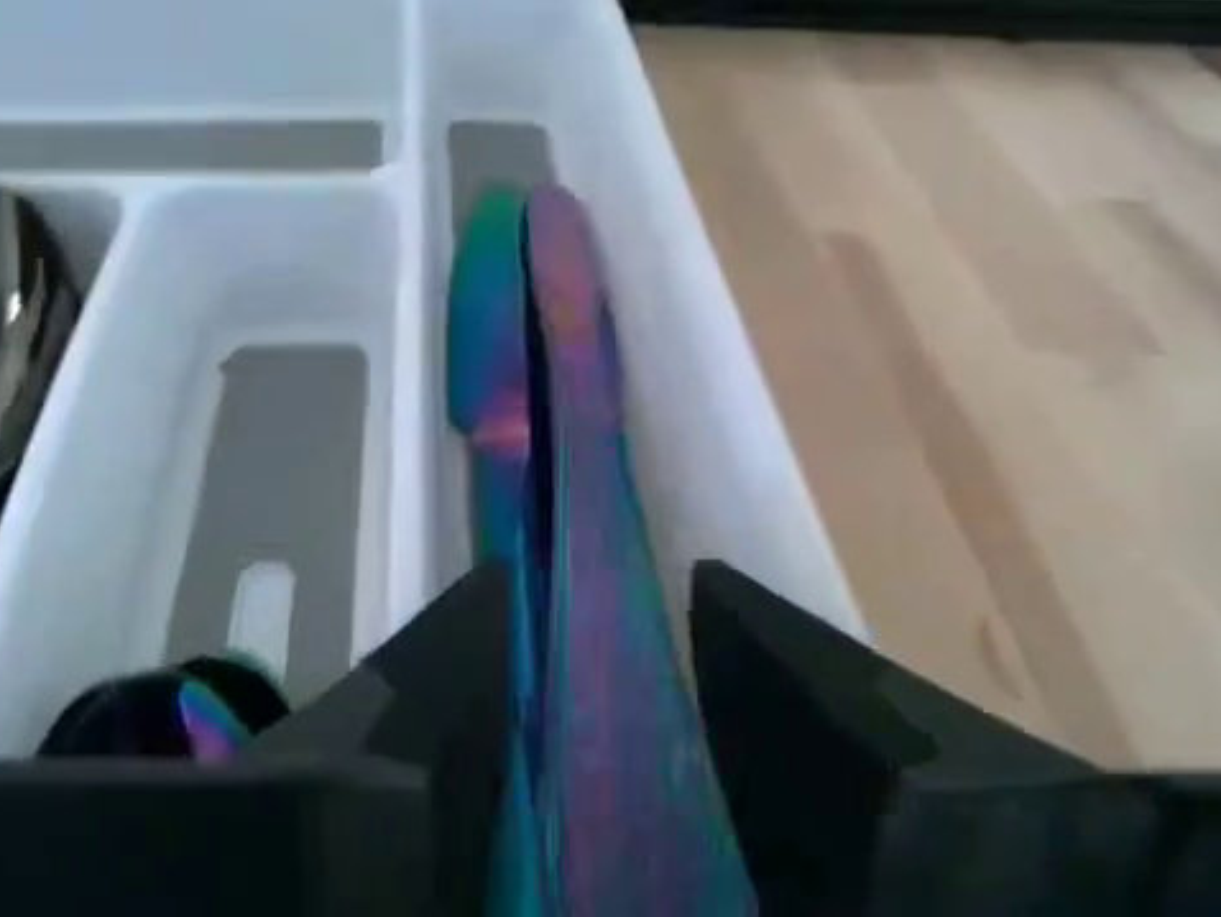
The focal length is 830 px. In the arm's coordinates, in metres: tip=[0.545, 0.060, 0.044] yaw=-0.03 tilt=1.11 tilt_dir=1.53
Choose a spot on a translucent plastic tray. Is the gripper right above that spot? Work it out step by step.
Translucent plastic tray: pixel (246, 141)
Going straight down, the gripper lands at: (582, 753)
Error right in the picture: about -0.100 m
Error up in the picture: about 0.196 m
Picture right, in the arm's axes = (cos(yaw), sin(yaw)) = (cos(-0.03), sin(-0.03)) = (1.000, -0.030)
Picture up, in the arm's axes = (-sin(yaw), cos(yaw)) = (0.030, 1.000)
Move = error right * picture right + error up * picture up = -0.100 * (1.000, -0.030) + 0.196 * (0.030, 1.000) = (-0.094, 0.199) m
New position = tip + move = (0.545, 0.060) + (-0.094, 0.199) = (0.451, 0.259) m
Distance to move = sqrt((-0.094)^2 + 0.199^2) = 0.220 m
Lined up (within 0.02 m)? 0.220 >= 0.02, so no
